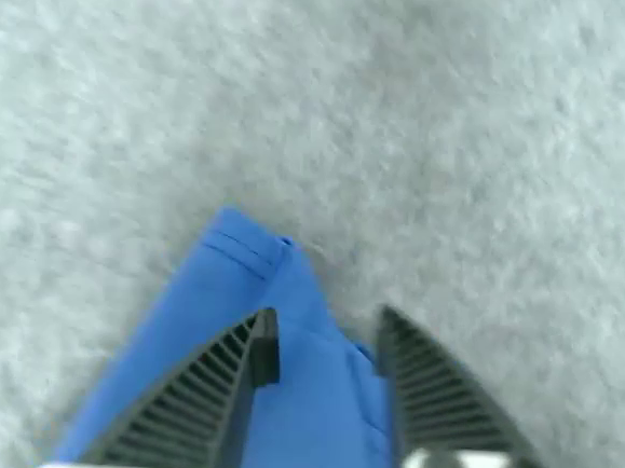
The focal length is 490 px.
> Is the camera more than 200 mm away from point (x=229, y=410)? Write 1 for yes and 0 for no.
0
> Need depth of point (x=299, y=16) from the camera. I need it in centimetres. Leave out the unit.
23.9
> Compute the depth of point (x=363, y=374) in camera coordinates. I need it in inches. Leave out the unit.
7.0
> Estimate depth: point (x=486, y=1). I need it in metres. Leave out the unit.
0.237
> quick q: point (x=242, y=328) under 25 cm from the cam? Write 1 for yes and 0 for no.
1
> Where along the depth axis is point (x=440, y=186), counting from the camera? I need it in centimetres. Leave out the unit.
21.7
